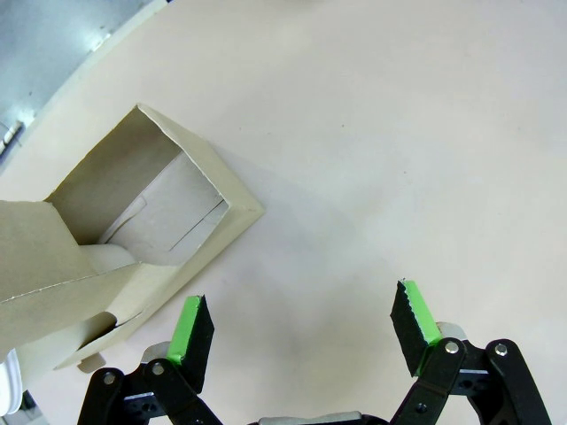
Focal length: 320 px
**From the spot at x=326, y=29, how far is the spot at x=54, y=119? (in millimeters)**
Roughly 299mm in a straight line.

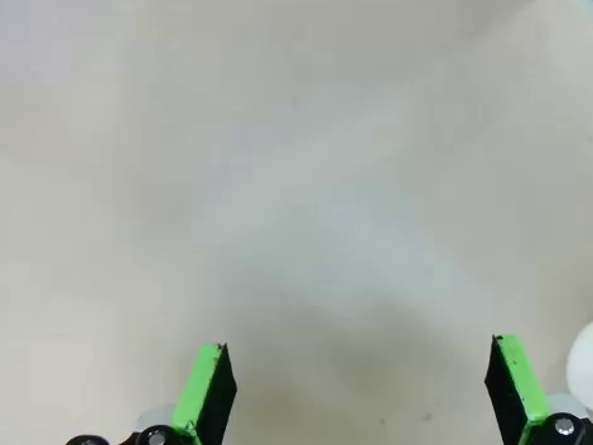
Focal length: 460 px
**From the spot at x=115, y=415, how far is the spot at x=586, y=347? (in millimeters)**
Roughly 283mm in a straight line.

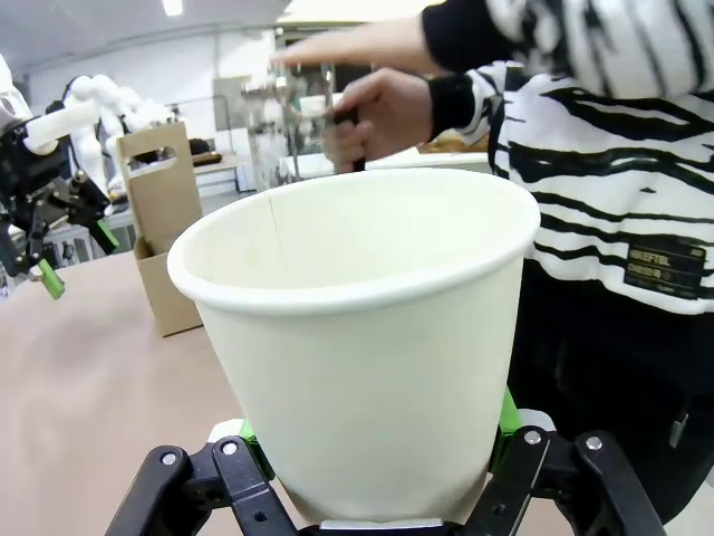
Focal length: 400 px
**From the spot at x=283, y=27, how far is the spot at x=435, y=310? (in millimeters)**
Roughly 6909mm in a straight line.

